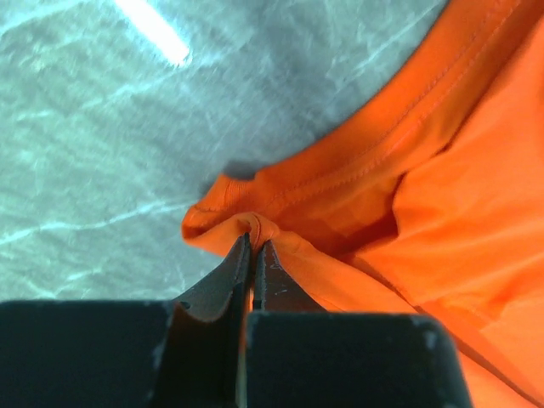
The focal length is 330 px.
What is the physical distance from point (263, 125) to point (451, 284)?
173 millimetres

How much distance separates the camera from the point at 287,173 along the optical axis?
7.12 inches

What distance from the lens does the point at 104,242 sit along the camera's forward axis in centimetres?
21.0

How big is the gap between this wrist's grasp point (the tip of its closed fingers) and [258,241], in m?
0.011

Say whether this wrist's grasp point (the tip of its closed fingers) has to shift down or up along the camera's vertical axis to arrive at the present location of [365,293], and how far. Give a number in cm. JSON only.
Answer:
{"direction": "down", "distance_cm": 3.5}

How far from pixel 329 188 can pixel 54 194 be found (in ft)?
0.503

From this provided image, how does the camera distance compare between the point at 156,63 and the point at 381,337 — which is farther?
the point at 156,63

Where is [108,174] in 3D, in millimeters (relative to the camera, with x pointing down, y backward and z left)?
(-17, -179, 88)

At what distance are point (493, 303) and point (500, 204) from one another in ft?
0.313

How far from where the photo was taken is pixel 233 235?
17.2cm

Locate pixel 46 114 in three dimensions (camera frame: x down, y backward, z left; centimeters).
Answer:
(-4.4, -15.7, 10.7)

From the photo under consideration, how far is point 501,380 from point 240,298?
0.363m

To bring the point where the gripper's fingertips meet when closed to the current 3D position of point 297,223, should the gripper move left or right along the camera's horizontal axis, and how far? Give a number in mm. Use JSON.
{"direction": "right", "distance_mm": 22}

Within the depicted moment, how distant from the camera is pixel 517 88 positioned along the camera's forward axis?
14.7 centimetres

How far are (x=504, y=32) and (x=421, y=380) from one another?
0.164 metres

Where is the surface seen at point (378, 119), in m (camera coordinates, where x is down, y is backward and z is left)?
(-0.043, -0.163, -0.053)

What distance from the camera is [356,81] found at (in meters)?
0.154

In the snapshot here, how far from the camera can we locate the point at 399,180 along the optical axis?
0.184 metres

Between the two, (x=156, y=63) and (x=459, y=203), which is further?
(x=459, y=203)

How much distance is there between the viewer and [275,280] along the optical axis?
3.74 inches

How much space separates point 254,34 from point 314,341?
0.139 m

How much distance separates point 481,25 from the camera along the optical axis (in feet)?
0.454

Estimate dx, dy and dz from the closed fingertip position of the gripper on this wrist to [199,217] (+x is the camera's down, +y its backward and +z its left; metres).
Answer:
(-0.011, -0.040, 0.035)

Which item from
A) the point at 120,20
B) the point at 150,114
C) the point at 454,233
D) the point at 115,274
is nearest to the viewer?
the point at 120,20

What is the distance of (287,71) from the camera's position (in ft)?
0.494

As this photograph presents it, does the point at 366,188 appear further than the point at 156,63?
Yes

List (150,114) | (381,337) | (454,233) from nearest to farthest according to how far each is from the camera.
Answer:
(381,337) < (150,114) < (454,233)
